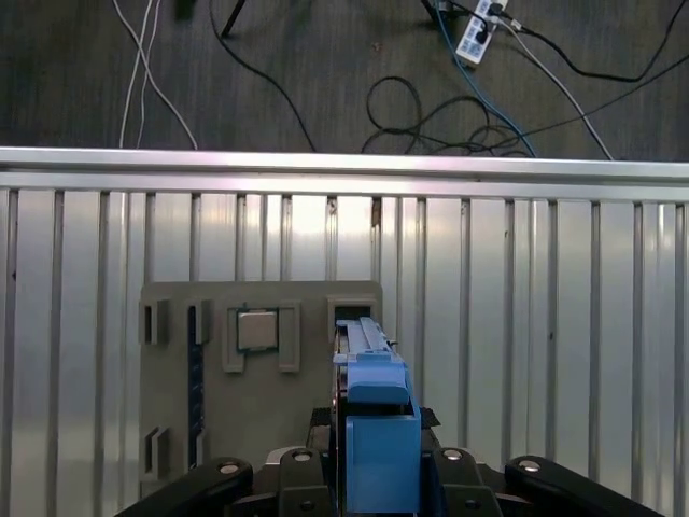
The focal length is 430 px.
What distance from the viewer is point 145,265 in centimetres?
37.5

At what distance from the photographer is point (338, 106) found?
4.029 feet

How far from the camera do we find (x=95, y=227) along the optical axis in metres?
0.373

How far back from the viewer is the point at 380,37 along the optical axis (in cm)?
123.2

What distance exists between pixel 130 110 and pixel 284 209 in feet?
3.548

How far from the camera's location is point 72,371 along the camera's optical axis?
370 millimetres

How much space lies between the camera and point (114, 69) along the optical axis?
4.008ft

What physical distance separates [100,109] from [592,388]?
4.477 ft

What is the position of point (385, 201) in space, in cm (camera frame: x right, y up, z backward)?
(3.9, 5.5, -38.1)

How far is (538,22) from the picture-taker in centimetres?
124.6

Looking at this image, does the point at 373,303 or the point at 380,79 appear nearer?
the point at 373,303

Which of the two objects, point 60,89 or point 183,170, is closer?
point 183,170

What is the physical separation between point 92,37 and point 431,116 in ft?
3.306

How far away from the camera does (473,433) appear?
1.242 feet

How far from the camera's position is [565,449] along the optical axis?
14.98 inches

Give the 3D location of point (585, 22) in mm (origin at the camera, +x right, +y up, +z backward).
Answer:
(722, 716, -1254)

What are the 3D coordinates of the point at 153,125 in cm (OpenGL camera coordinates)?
(-54.2, 39.6, -122.2)

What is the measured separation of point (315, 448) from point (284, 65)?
1277 millimetres

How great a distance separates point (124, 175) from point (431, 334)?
305mm

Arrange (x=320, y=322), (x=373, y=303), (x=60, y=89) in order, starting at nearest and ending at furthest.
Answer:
(x=373, y=303)
(x=320, y=322)
(x=60, y=89)

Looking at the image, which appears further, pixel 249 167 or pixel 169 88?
pixel 169 88

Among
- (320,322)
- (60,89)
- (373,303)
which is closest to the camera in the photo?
(373,303)

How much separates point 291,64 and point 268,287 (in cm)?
104.9
